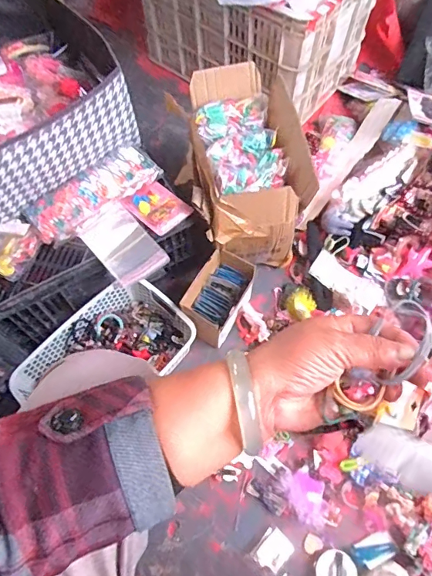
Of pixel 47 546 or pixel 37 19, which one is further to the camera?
pixel 37 19

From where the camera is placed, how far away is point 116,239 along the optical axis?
75.3 centimetres

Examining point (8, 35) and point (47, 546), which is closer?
point (47, 546)

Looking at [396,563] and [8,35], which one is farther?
[8,35]

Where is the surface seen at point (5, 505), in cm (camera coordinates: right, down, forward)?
(-12.5, 12.9, 25.8)

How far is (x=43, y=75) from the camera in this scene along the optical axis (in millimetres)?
775

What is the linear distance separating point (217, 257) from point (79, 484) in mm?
601

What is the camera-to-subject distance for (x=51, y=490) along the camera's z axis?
262mm

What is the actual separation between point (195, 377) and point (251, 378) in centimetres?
3.9

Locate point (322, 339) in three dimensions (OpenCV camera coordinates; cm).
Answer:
(7.3, 3.5, 29.8)

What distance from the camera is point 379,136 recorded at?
3.324 ft

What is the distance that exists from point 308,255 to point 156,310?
0.34 metres

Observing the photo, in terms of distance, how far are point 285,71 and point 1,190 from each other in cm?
65.2

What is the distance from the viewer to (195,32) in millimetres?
1067

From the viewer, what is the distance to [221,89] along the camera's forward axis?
0.87 metres

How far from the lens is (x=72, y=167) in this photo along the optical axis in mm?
751

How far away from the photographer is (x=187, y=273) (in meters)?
0.95

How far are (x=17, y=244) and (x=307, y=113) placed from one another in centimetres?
78.2

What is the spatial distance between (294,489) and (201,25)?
1.01 m

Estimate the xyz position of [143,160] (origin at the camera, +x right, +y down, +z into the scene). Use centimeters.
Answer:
(-12.7, -22.2, 76.1)

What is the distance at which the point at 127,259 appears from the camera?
745mm

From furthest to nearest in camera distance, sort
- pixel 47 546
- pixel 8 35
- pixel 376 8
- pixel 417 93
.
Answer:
pixel 376 8 → pixel 417 93 → pixel 8 35 → pixel 47 546

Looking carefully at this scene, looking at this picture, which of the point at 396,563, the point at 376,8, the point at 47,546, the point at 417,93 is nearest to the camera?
the point at 47,546
